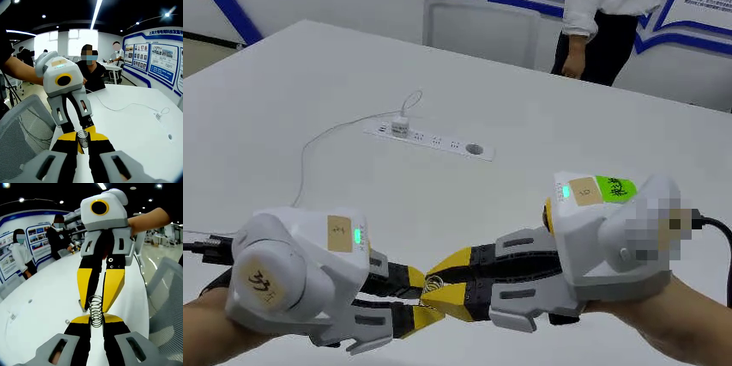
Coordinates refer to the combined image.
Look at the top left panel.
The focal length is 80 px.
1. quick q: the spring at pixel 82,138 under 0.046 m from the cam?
Nope
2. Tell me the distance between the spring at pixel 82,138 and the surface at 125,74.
4.505 m
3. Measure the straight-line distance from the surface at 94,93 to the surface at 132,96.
0.325 m
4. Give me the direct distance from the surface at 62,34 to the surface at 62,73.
5.083 m
